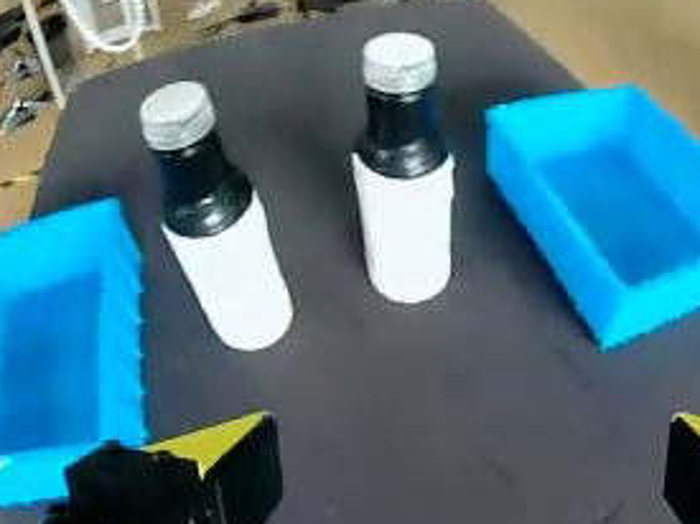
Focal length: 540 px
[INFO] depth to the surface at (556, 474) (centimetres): 30.9
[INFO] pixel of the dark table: (477, 342)
